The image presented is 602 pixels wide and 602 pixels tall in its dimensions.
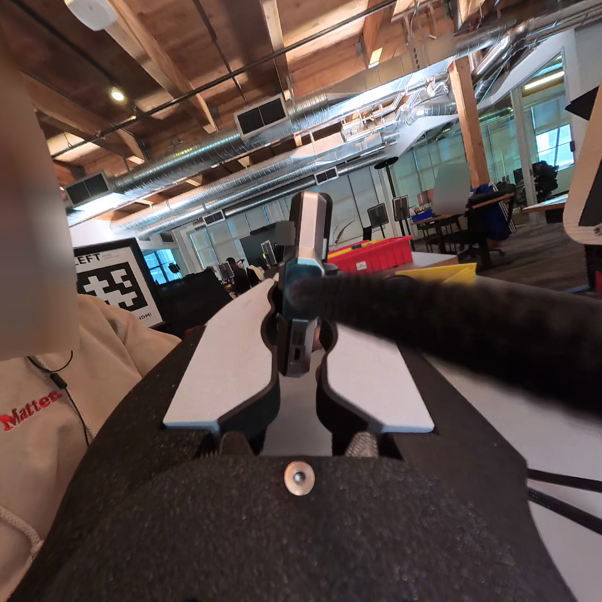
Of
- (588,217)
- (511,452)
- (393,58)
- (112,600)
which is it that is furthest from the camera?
(393,58)

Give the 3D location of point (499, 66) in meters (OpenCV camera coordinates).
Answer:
(2.764, -3.261, 3.509)

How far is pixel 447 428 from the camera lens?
6.3 centimetres

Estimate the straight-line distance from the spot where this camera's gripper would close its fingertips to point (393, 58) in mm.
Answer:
4439

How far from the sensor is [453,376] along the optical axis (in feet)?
1.225

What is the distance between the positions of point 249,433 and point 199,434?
0.051 feet

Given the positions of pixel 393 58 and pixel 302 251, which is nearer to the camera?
pixel 302 251

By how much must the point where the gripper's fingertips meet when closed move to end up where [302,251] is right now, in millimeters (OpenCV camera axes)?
(1, -14, -33)

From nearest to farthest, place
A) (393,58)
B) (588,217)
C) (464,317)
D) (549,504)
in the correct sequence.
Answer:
(464,317)
(549,504)
(588,217)
(393,58)

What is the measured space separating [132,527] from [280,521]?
0.025m

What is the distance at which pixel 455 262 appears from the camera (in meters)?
0.856

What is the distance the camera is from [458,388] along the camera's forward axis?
0.349m

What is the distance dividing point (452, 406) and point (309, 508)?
4.7 cm

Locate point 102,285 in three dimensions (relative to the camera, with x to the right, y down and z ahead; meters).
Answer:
(-0.587, -0.047, 0.747)

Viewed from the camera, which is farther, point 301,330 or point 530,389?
point 301,330

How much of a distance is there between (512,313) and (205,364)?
7.9cm

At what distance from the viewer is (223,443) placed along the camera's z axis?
0.058 metres

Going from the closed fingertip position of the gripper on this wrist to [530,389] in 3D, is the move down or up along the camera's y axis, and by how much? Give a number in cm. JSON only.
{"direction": "down", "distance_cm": 2.5}

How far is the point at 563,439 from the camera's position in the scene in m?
0.241

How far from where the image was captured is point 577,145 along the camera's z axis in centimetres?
360.8

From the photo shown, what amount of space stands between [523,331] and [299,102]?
4.184 m

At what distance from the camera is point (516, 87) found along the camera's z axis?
14.121ft

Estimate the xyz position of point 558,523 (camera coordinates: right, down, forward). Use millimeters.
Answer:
(190, 163, 186)

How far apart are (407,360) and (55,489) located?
0.407 m

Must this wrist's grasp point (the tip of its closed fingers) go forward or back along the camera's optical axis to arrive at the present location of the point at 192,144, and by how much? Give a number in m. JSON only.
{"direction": "forward", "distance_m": 3.326}

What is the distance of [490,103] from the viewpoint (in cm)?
474.5

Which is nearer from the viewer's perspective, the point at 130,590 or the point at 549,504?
the point at 130,590
